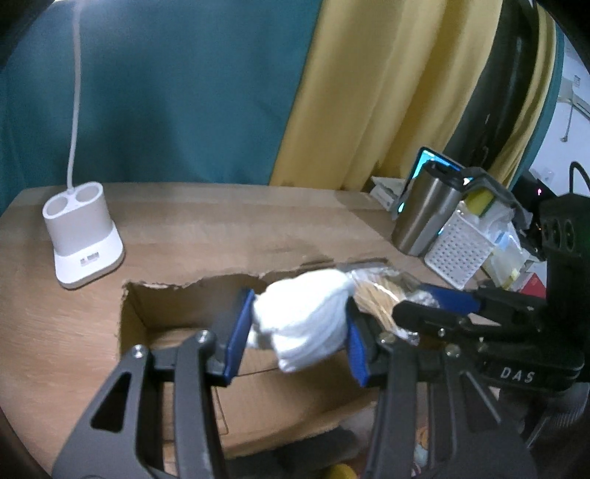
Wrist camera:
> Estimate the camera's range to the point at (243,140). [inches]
Approx. 14.1 inches
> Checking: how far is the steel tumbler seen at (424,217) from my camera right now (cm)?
Approx. 33.0 centimetres
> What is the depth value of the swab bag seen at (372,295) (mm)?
Approx. 152 millimetres
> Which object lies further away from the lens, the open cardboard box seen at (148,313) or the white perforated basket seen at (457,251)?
The white perforated basket
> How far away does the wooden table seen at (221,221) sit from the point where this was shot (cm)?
Approx. 32.4 centimetres
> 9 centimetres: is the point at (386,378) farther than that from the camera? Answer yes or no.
No
